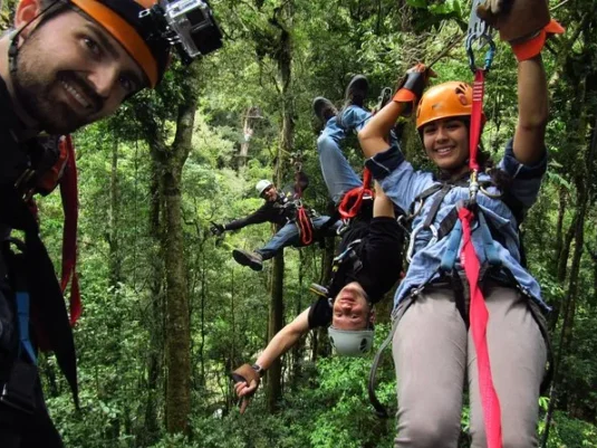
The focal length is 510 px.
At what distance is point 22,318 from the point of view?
1.28 meters

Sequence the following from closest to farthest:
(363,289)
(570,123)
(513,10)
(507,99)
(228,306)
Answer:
1. (513,10)
2. (363,289)
3. (507,99)
4. (570,123)
5. (228,306)

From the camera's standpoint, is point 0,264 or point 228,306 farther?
point 228,306

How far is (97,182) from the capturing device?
32.9 ft

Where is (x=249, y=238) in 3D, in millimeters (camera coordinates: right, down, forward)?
(-1257, 372, 13205)

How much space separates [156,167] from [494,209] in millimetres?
6608

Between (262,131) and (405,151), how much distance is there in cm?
916

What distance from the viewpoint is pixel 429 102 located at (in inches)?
92.3

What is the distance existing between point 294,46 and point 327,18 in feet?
2.49

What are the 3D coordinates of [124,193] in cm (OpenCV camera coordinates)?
(-331, -57, 986)

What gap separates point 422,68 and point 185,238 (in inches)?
355

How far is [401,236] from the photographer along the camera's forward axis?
3.27 meters

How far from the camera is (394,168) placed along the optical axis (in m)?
2.46

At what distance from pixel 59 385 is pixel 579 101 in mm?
9175

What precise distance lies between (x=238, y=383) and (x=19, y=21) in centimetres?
266

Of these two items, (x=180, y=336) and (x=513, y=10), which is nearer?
(x=513, y=10)

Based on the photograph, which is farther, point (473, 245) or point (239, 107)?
point (239, 107)

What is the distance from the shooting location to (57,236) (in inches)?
352

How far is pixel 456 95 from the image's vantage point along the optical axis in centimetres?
231

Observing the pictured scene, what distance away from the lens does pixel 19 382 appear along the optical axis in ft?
3.97

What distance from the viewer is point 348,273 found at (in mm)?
3328

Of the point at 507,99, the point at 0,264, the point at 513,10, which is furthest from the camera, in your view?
the point at 507,99

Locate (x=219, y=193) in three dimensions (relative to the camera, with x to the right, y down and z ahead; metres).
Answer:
(-1.72, -0.65, 11.19)
